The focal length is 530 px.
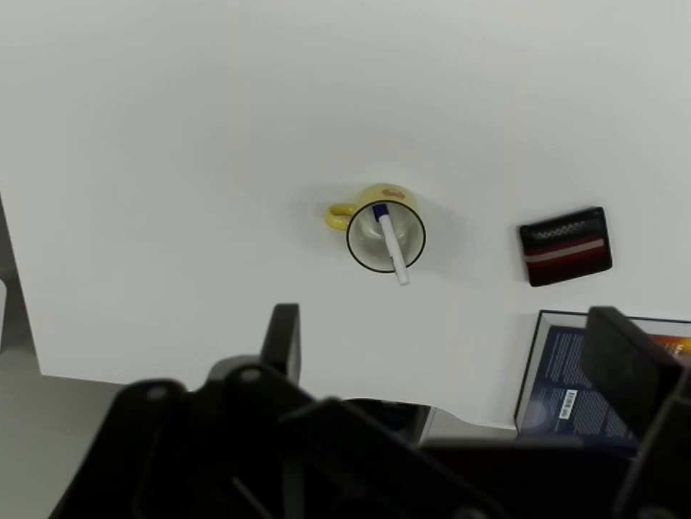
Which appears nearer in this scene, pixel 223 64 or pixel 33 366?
pixel 223 64

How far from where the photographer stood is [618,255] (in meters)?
0.718

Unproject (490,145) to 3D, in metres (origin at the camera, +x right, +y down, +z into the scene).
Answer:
(0.182, -0.143, 0.663)

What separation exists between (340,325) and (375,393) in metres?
0.141

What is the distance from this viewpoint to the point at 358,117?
2.163 ft

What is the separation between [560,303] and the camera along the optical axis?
758mm

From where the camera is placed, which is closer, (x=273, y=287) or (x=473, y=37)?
(x=473, y=37)

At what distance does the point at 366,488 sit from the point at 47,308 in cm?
88.3

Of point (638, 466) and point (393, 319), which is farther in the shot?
point (393, 319)

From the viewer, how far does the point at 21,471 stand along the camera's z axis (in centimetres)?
101.2

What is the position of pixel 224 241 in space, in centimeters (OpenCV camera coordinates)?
(-17.1, -2.5, 75.0)

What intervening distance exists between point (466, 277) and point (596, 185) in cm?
20.4

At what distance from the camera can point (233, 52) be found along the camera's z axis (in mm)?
635

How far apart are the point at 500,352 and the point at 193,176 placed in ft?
1.696

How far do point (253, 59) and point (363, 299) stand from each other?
358 millimetres

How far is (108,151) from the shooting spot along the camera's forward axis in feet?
2.302

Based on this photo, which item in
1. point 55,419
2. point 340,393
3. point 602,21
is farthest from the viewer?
point 55,419

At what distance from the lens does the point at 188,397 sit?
4.41 inches

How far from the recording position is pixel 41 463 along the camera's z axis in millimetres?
1034

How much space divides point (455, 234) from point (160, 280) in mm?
437

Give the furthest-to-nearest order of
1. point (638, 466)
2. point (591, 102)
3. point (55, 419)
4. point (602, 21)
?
point (55, 419), point (591, 102), point (602, 21), point (638, 466)

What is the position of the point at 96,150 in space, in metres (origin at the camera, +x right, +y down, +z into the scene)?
(-0.331, -0.145, 0.703)

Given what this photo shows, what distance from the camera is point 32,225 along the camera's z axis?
0.761m
